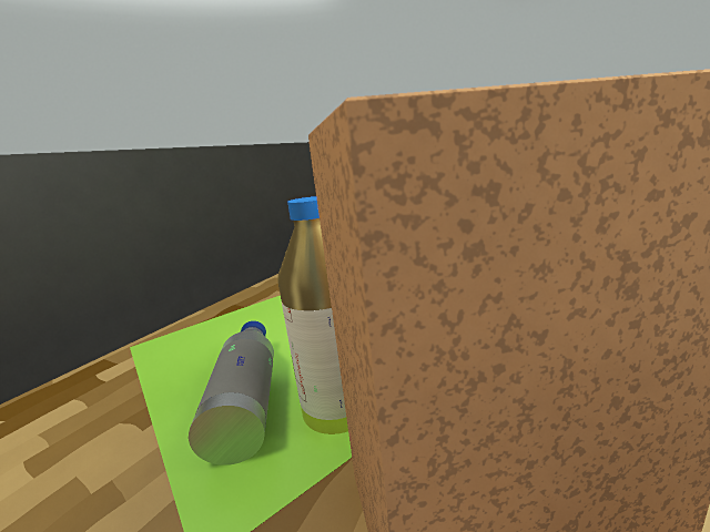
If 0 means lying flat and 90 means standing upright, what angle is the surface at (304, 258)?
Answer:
Roughly 63 degrees.
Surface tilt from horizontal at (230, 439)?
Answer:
Roughly 90 degrees.
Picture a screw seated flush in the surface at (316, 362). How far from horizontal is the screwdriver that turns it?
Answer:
Roughly 0 degrees.
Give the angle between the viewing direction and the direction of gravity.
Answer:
Roughly 72 degrees.
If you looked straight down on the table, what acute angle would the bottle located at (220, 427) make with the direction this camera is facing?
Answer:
Roughly 7 degrees.
